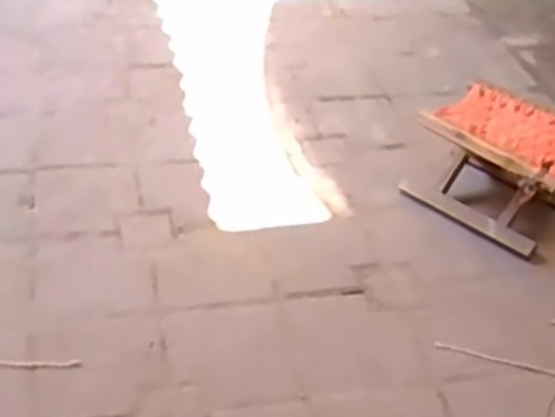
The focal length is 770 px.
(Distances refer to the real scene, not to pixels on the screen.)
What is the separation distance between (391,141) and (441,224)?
297 millimetres

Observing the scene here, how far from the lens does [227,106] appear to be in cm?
182.3

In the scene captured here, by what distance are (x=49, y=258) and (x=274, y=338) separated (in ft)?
1.398

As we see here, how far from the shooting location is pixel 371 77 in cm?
201.3

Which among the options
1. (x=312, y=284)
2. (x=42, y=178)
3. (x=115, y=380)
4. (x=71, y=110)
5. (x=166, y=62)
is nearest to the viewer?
(x=115, y=380)

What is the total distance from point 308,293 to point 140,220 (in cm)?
35.7

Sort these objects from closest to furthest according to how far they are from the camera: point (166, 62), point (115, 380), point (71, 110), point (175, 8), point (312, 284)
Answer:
point (115, 380) < point (312, 284) < point (71, 110) < point (166, 62) < point (175, 8)

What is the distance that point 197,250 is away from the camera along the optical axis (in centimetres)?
141.8

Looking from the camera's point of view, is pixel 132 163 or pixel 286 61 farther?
pixel 286 61

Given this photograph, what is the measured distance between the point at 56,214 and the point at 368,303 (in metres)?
0.602

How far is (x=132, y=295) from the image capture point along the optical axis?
50.72 inches

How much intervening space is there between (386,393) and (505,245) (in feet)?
1.482

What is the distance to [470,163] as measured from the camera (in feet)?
5.423

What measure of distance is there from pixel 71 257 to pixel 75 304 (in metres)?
0.127

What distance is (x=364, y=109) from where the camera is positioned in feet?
6.111

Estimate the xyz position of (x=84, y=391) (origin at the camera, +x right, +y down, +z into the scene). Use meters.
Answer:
(-0.286, 0.272, 1.125)

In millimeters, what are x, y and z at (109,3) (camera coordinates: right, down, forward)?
(-484, -588, 2219)

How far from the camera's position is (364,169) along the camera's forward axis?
1.656 metres

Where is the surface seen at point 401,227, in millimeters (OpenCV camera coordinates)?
(240, 37, 1516)

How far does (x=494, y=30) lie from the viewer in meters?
2.315

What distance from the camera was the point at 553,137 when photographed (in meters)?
1.479

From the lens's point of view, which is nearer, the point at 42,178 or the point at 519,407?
the point at 519,407
